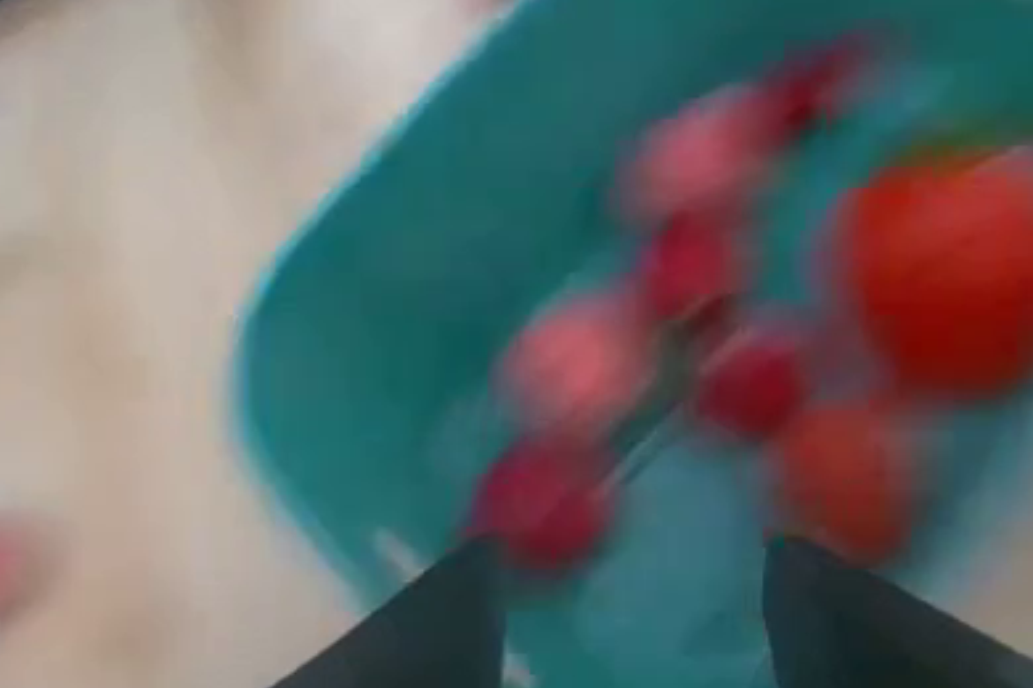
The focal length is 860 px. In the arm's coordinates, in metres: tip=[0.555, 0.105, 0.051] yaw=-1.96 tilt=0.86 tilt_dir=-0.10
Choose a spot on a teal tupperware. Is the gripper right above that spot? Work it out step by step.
Teal tupperware: pixel (470, 226)
Where the gripper would land: (717, 638)
Offset right in the picture ≈ -0.034 m
Offset up in the picture ≈ 0.069 m
Picture right, in the arm's axes = (cos(yaw), sin(yaw)) = (cos(-1.96), sin(-1.96)) = (-0.379, -0.925)
Picture up, in the arm's axes = (-sin(yaw), cos(yaw)) = (0.925, -0.379)
Move = offset right × picture right + offset up × picture up = -0.034 × (-0.379, -0.925) + 0.069 × (0.925, -0.379) = (0.077, 0.005) m
New position = tip + move = (0.555, 0.105) + (0.077, 0.005) = (0.632, 0.110) m
Length of the move = √(0.077² + 0.005²) = 0.077 m
Lined up (within 0.02 m)? 0.077 ≥ 0.02, so no
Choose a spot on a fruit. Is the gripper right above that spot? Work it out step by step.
Fruit: pixel (970, 226)
Where the gripper would land: (717, 638)
Offset right in the picture ≈ 0.052 m
Offset up in the picture ≈ 0.058 m
Picture right, in the arm's axes = (cos(yaw), sin(yaw)) = (cos(-1.96), sin(-1.96)) = (-0.379, -0.925)
Picture up, in the arm's axes = (-sin(yaw), cos(yaw)) = (0.925, -0.379)
Move = offset right × picture right + offset up × picture up = 0.052 × (-0.379, -0.925) + 0.058 × (0.925, -0.379) = (0.034, -0.070) m
New position = tip + move = (0.555, 0.105) + (0.034, -0.070) = (0.589, 0.035) m
Length of the move = √(0.034² + (-0.070)²) = 0.078 m
Lined up (within 0.02 m)? 0.078 ≥ 0.02, so no
